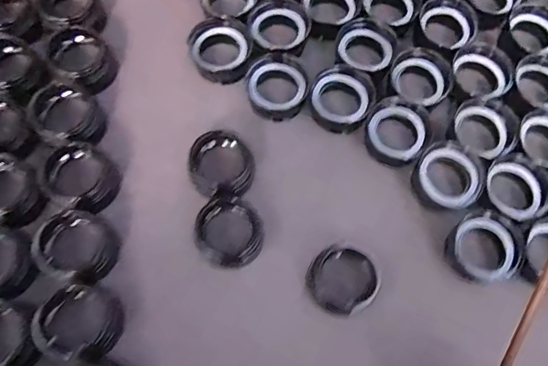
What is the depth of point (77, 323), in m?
0.352
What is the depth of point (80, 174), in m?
0.391
